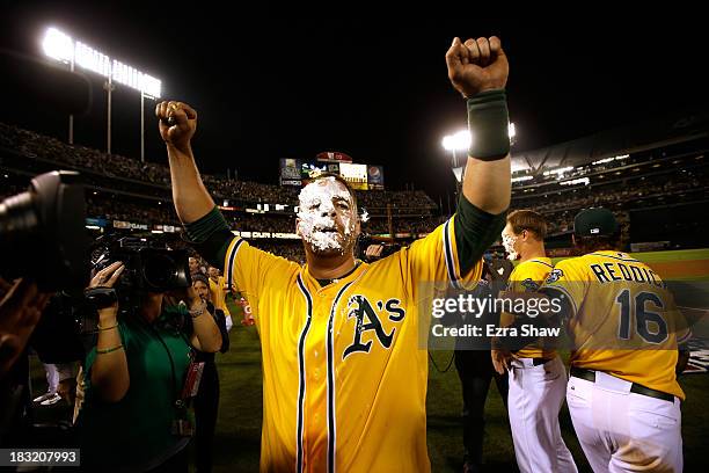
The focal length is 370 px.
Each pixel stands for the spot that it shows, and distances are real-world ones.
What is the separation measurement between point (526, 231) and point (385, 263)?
8.47 ft

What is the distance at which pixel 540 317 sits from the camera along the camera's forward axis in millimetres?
2822

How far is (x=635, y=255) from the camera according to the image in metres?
26.4

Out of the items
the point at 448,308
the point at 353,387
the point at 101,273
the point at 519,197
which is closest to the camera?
the point at 353,387

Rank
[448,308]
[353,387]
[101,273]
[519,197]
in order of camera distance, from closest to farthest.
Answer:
[353,387]
[101,273]
[448,308]
[519,197]

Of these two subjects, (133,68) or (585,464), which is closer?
(585,464)

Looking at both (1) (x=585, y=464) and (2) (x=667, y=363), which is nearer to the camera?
(2) (x=667, y=363)

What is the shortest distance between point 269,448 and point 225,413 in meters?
4.33

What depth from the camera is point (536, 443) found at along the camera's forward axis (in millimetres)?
3086

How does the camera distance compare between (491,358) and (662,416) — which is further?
(491,358)

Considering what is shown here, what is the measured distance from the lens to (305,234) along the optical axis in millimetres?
1771

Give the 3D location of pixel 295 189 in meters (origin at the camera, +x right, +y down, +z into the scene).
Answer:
(-8.36, -6.70, 52.81)

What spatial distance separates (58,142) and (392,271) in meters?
39.9

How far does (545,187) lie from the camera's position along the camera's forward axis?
173ft

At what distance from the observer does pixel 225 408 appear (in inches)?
221

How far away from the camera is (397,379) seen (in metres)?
1.57

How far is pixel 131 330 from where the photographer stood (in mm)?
2350

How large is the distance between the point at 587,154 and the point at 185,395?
5753cm

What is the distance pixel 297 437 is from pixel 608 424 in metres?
2.14

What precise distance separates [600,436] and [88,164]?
39.4 metres

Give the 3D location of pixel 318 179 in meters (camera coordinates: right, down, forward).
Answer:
(-0.19, -0.30, 1.93)

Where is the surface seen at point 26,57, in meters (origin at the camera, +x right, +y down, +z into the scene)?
(-0.72, -0.39, 0.81)

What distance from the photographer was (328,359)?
158cm
